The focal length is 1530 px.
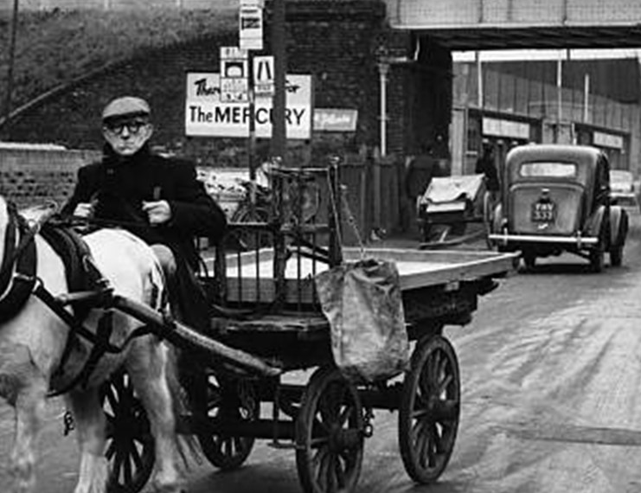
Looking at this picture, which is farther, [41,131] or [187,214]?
[41,131]

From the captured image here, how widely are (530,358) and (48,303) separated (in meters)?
8.39

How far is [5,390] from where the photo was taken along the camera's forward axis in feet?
21.2

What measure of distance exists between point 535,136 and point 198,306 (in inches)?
2434

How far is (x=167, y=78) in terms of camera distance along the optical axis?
44388 mm

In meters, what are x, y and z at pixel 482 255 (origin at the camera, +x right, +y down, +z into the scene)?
(1.03, 0.06, 9.77)

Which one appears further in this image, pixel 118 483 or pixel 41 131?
pixel 41 131

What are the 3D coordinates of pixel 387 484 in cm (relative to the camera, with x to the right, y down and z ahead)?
(37, 132, 855)

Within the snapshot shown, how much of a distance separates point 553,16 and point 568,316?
708 inches

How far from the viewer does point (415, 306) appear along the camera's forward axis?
8.40 metres

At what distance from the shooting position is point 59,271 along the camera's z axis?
6.79 m

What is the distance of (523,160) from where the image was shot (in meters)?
27.7

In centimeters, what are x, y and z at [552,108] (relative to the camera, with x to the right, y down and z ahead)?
(1089, -648, 7176)

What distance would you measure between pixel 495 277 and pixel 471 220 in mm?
23731

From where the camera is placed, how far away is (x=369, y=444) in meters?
9.80

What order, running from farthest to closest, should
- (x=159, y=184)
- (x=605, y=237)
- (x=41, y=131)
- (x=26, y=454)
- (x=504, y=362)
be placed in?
(x=41, y=131)
(x=605, y=237)
(x=504, y=362)
(x=159, y=184)
(x=26, y=454)

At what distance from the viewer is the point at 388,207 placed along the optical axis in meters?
36.3

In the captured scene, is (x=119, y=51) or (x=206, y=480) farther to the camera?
(x=119, y=51)

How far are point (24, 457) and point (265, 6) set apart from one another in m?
34.2

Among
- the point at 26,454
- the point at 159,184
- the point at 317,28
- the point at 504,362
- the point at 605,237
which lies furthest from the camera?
the point at 317,28

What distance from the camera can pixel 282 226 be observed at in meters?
7.76

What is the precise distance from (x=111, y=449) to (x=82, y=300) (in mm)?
1545

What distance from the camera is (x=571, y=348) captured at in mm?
15166
